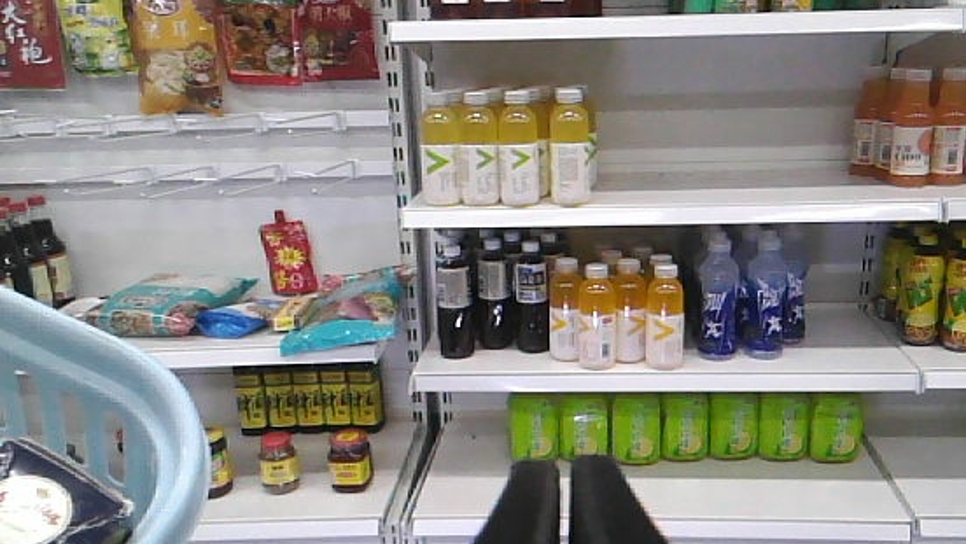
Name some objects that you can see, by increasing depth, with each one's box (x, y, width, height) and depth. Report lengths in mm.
orange juice bottle: [889, 68, 44, 119]; 1474 mm
orange juice bottle: [578, 262, 40, 107]; 1515 mm
blue bottle: [698, 236, 42, 124]; 1532 mm
teal snack bag: [810, 394, 54, 70]; 1661 mm
teal snack bag: [560, 395, 51, 65]; 1665 mm
teal snack bag: [758, 394, 52, 68]; 1666 mm
teal snack bag: [662, 394, 47, 68]; 1669 mm
teal snack bag: [611, 394, 51, 71]; 1670 mm
teal snack bag: [709, 392, 51, 68]; 1671 mm
teal snack bag: [508, 394, 50, 68]; 1678 mm
red snack bag: [259, 210, 59, 86]; 1760 mm

